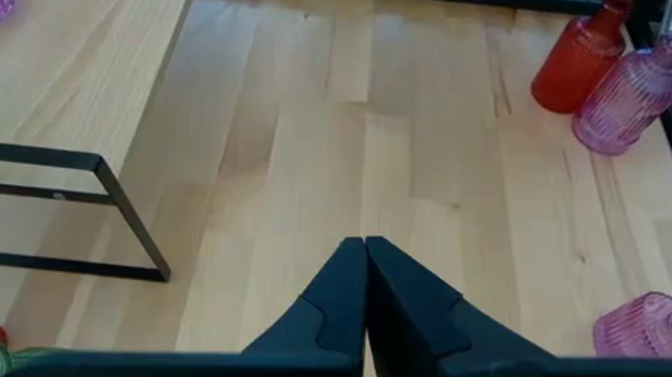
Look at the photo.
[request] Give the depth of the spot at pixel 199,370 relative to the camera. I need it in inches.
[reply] 1.4 inches
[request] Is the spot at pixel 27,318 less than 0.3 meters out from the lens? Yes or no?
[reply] no
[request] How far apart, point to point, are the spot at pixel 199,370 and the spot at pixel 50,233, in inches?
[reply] 17.9 inches
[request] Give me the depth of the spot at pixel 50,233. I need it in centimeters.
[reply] 41.5 centimeters
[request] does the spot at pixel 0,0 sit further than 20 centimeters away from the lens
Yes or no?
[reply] yes
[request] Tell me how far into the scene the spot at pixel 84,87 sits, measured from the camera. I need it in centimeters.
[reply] 31.7 centimeters
